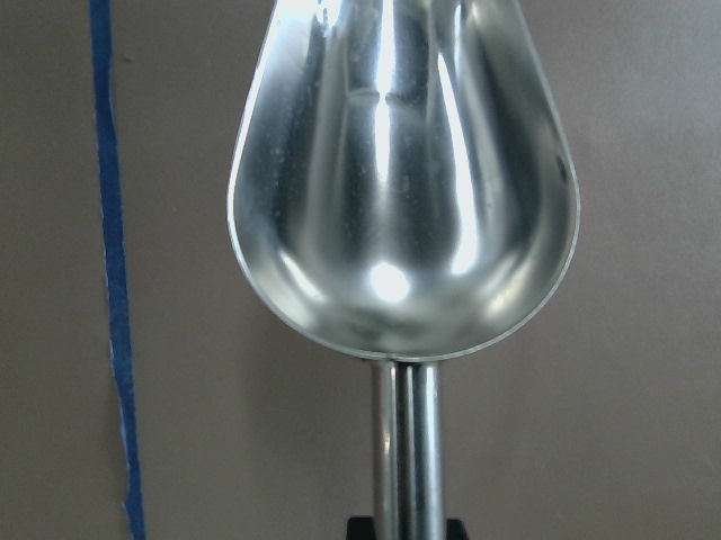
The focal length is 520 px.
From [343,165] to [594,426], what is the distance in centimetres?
21.9

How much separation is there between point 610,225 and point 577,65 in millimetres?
88

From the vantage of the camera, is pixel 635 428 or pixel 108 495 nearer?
pixel 108 495

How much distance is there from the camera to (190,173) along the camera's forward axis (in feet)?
0.850

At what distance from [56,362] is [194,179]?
0.112 meters

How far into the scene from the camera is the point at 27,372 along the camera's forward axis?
25.3cm

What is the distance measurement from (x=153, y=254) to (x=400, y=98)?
15.7 centimetres

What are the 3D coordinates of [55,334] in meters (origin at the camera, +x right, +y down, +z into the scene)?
(-0.149, 0.032, 0.254)

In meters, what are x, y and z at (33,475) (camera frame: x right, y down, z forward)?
(-0.161, 0.102, 0.254)

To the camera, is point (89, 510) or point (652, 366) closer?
point (89, 510)

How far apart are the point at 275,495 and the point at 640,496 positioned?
201mm

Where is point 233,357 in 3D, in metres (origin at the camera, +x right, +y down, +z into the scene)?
(-0.065, 0.045, 0.263)

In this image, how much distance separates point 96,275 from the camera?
0.255 meters

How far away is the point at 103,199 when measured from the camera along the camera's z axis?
0.255 meters

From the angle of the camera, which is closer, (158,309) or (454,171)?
(454,171)

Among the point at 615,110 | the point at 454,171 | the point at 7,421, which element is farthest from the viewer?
the point at 615,110

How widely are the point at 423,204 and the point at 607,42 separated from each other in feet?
0.657

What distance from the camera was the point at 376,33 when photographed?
0.539ft

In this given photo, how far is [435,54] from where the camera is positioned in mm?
165

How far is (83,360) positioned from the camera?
0.838 ft

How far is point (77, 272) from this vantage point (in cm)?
25.4

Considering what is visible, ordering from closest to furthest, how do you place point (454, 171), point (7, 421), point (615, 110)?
1. point (454, 171)
2. point (7, 421)
3. point (615, 110)

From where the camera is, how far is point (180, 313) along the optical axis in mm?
260
